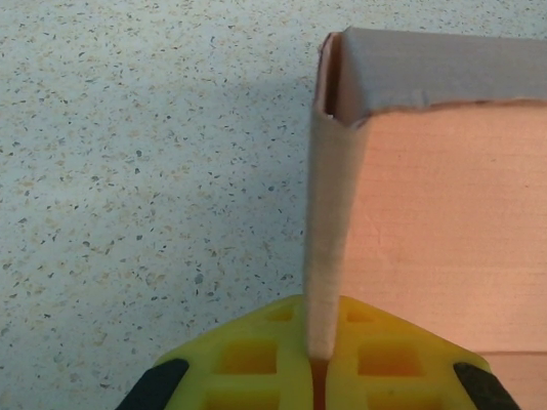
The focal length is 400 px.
Q: Side offset from my fingertips to the paper box at pixel (478, 235)? Use m.
A: For the fingers to line up with the paper box at pixel (478, 235), the hand should shift 0.042 m right.
Q: What's the approach distance from the fingertips to the paper box at pixel (478, 235)? Use m.
A: The forward offset of the paper box at pixel (478, 235) from the gripper's fingertips along the tool axis is 0.019 m.
Q: For alignment with the paper box at pixel (478, 235), how much vertical motion in the tool frame does the gripper need? Use m.
A: Aligning the fingers with the paper box at pixel (478, 235), as seen in the wrist camera, takes a vertical move of 0.010 m up.
